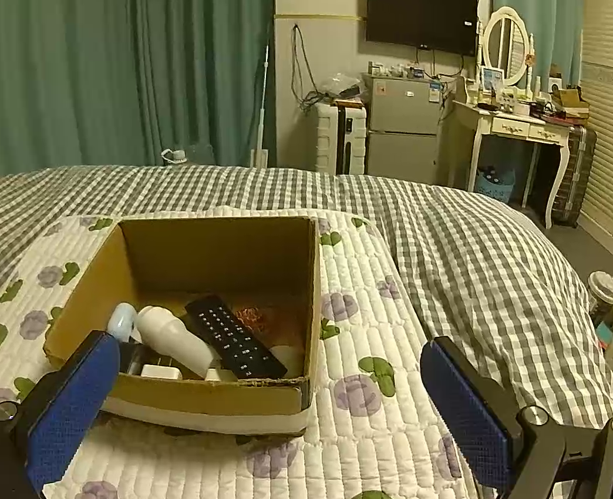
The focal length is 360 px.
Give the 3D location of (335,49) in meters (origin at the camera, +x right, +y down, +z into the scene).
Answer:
(0.201, -1.212, 1.969)

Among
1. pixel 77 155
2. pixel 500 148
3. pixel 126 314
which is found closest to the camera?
pixel 126 314

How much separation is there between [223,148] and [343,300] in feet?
6.825

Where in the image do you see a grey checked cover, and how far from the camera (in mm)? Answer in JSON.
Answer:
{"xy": [477, 247], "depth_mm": 446}

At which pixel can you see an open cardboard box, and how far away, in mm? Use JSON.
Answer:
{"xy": [84, 299], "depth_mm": 293}

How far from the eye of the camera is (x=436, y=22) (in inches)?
71.21

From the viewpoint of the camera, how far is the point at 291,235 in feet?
1.226

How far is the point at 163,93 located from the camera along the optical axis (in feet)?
6.912

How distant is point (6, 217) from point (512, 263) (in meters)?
0.786

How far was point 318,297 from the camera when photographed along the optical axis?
290mm

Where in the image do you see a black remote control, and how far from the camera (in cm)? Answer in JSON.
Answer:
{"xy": [233, 337], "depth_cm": 34.0}

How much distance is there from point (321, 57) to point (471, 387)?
7.426 feet

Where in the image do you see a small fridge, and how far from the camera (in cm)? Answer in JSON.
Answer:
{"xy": [400, 129], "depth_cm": 187.1}

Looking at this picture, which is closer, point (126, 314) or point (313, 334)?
point (313, 334)

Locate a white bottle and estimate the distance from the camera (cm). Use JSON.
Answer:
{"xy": [178, 337], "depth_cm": 33.4}

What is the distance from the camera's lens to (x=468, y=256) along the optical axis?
0.435 metres

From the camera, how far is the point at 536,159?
2116 mm

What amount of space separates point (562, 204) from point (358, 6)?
6.062ft

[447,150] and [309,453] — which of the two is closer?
[309,453]

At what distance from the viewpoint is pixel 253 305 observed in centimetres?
40.7

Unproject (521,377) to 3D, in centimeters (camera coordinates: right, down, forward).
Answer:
(20.1, 11.9, 27.8)

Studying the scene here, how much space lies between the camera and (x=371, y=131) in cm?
185.8

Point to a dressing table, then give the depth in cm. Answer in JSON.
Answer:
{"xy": [518, 129], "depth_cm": 174.7}
